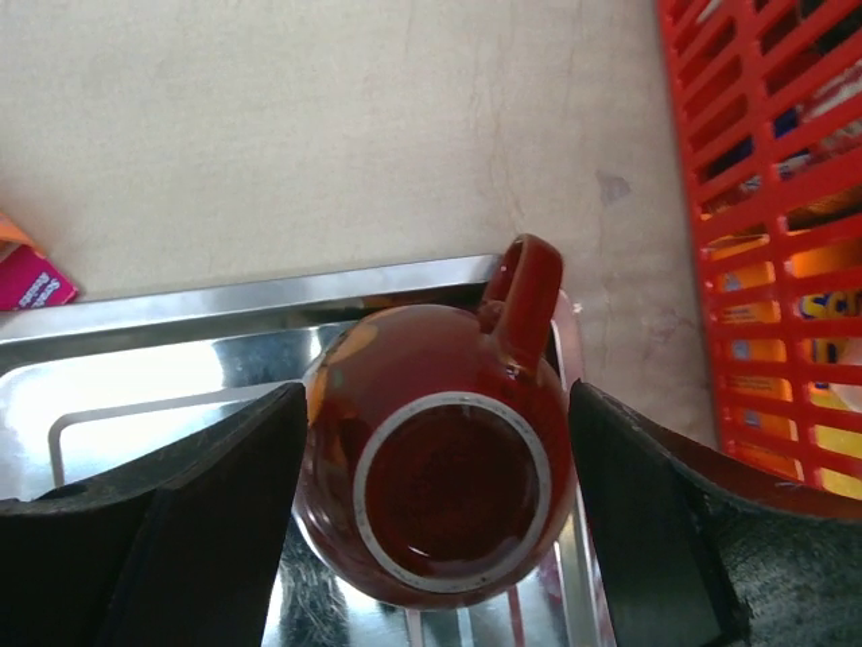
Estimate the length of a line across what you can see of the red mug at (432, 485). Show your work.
Real size ≈ 9.0 cm
Edges: (423, 305), (439, 606)
Size in the image = √((439 - 423)² + (606 - 305)²) = 301 px
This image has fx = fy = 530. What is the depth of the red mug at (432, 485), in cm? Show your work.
Distance = focal length × real size / size in the image = 530 × 9.0 / 301 = 15.8 cm
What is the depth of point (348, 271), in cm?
22.0
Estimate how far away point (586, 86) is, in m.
0.247
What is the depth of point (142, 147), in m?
0.216
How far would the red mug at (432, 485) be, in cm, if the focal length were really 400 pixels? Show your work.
Distance = focal length × real size / size in the image = 400 × 9.0 / 301 = 12.0 cm
